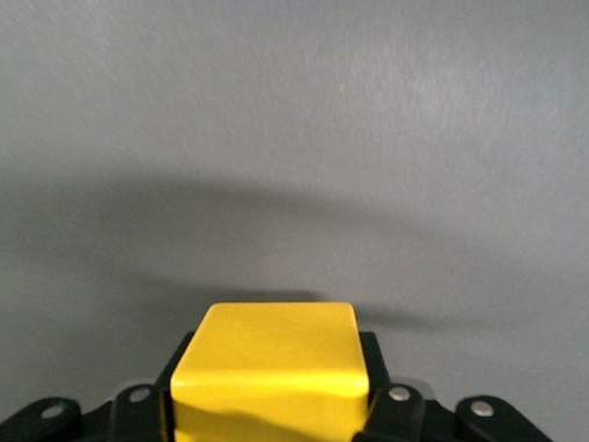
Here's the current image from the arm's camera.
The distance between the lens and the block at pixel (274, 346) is 0.130 m.
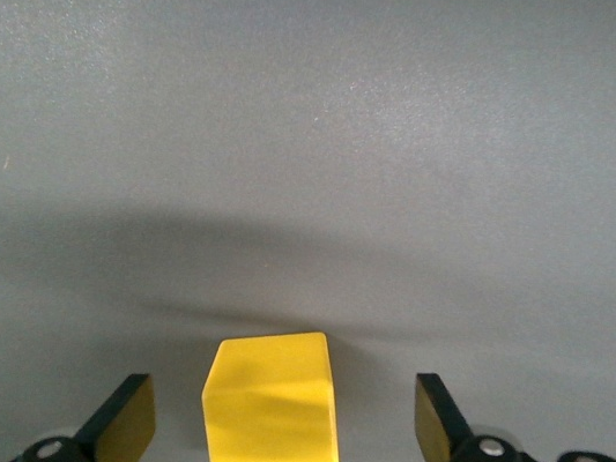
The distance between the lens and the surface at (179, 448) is 0.221 m.
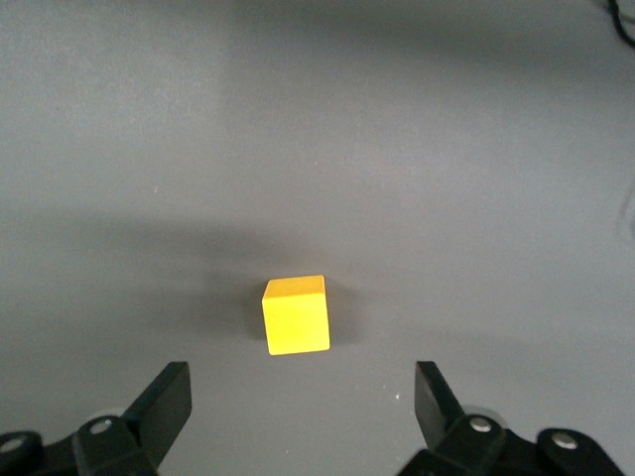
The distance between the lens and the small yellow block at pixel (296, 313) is 0.305 m.
